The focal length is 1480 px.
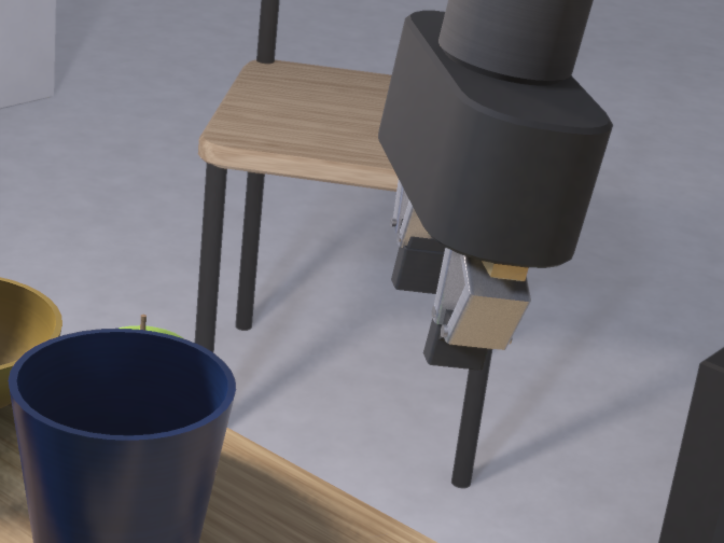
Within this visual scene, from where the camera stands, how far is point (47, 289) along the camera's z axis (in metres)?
2.509

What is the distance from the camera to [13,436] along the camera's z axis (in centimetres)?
66.8

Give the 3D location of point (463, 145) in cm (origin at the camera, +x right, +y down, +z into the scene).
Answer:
(3.4, -4.2, 50.0)

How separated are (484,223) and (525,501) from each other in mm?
1616

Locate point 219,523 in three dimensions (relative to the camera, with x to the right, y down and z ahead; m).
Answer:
(-0.060, 0.107, 0.625)

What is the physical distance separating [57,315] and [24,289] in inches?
1.29

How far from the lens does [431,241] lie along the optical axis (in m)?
0.605

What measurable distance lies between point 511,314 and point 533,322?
2085 mm

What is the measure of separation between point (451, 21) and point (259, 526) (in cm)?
23.3

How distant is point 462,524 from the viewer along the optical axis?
200.5cm

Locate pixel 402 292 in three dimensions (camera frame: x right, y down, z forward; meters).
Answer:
(0.072, 0.038, 2.649)

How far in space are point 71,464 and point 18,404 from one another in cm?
2.9

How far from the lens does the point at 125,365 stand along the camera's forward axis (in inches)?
22.92

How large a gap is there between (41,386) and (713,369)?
1.313 m

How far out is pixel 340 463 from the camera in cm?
210.9

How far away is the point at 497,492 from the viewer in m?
2.085

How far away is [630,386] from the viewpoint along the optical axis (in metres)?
2.419

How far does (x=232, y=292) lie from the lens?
2.575 metres
